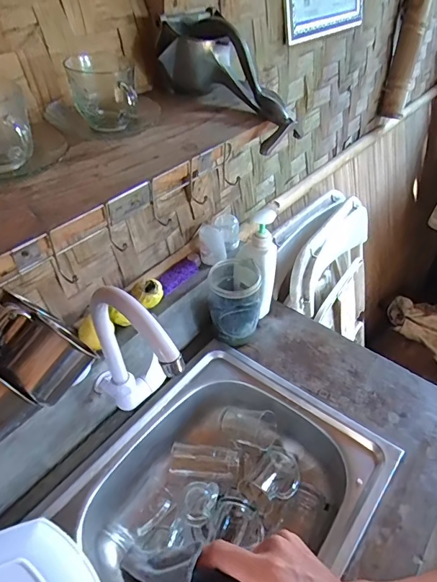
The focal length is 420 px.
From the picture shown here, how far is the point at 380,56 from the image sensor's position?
1.236 metres

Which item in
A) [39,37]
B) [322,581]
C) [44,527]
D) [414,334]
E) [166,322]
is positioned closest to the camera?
[322,581]

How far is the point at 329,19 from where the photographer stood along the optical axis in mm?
983

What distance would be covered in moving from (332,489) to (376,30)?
1228 mm

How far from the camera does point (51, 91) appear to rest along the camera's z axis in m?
0.571

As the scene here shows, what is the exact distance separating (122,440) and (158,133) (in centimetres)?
49.3

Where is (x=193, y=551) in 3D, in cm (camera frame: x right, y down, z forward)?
(-1.9, 20.8, 33.1)

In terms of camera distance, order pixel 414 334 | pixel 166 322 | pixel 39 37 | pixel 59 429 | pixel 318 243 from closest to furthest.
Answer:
1. pixel 39 37
2. pixel 59 429
3. pixel 166 322
4. pixel 318 243
5. pixel 414 334

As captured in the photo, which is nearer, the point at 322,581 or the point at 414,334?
the point at 322,581

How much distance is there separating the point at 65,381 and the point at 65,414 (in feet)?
0.967

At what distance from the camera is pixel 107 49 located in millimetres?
602

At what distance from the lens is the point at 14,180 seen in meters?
0.459

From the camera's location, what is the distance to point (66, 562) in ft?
1.858

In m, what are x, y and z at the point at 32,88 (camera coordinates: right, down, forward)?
(-0.233, -0.257, 0.554)

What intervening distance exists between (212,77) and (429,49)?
1.379 metres

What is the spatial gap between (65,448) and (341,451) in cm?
45.1

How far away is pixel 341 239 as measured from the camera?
3.801 ft

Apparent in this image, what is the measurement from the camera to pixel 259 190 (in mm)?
1002

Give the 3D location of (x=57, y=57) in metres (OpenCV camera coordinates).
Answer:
(-0.204, -0.299, 0.556)

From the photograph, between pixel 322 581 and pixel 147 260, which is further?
pixel 147 260

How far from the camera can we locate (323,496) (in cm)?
68.8

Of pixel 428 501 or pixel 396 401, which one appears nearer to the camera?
pixel 428 501

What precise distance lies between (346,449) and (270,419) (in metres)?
0.154
